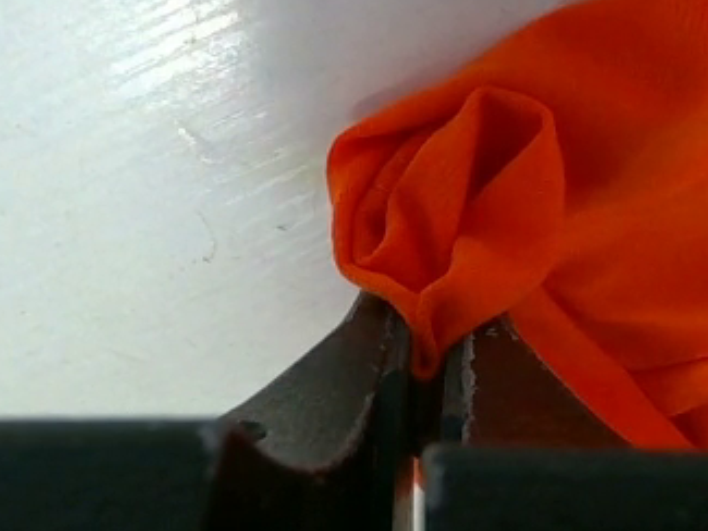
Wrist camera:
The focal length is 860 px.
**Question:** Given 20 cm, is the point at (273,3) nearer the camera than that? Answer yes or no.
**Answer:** yes

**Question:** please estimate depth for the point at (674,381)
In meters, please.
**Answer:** roughly 0.179 m

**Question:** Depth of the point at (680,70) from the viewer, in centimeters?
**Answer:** roughly 12.6 cm

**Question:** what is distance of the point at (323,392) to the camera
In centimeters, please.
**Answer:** roughly 8.9 cm

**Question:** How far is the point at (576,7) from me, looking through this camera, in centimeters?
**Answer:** roughly 12.3 cm

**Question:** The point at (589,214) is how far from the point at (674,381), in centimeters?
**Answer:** roughly 5.5 cm

